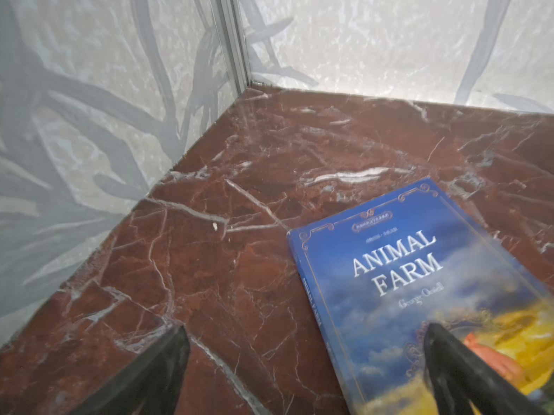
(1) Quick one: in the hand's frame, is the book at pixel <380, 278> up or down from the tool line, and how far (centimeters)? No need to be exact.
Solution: Down: 4 centimeters
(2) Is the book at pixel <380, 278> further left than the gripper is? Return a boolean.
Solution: False
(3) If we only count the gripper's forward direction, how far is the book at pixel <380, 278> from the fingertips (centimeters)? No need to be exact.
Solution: About 7 centimeters
